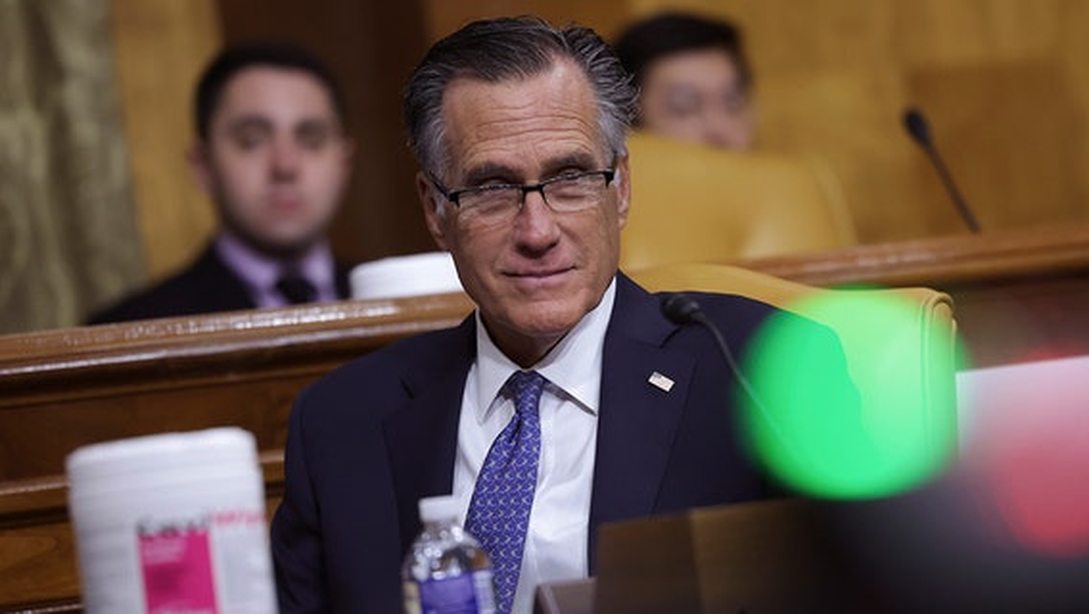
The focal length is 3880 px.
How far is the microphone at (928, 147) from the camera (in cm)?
721.1
